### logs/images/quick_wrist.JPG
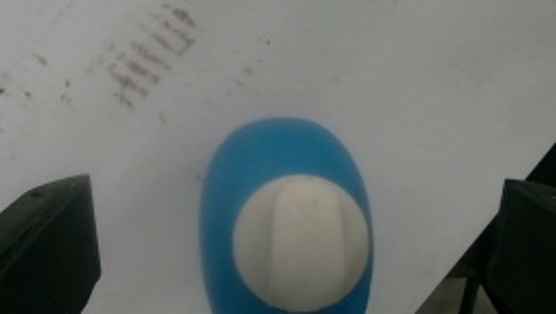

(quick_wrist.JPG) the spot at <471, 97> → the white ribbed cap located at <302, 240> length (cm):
26
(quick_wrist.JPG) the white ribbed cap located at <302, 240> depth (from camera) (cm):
10
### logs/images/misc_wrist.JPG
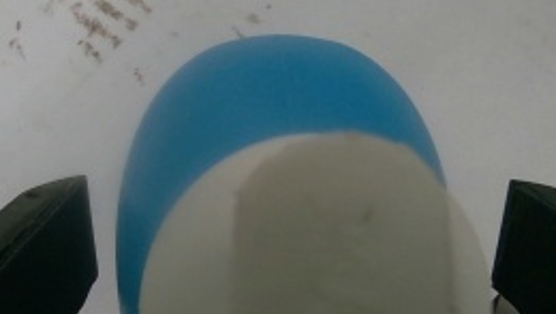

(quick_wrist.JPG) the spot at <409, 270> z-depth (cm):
31
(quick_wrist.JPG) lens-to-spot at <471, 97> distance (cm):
32
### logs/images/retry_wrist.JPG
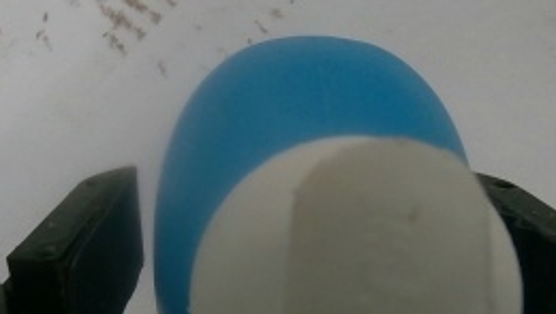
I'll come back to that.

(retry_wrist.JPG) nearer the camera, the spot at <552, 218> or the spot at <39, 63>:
spot at <552, 218>
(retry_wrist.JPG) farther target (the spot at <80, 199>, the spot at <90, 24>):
spot at <90, 24>
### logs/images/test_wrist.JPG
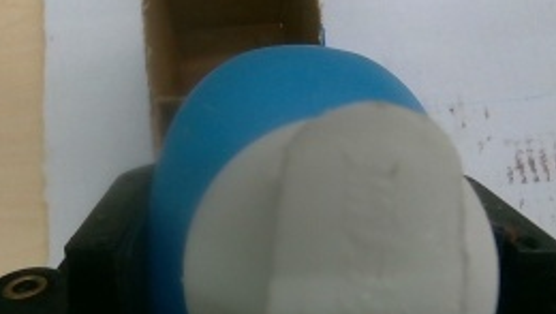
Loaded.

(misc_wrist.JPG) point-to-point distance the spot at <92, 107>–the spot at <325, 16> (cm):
12
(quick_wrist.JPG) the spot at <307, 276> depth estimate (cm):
10
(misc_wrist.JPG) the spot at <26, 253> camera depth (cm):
7
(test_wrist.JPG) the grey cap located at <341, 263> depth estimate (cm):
6
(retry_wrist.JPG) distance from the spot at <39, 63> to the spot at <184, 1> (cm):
8
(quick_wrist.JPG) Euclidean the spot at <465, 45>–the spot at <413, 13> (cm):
4
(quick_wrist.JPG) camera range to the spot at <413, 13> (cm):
32
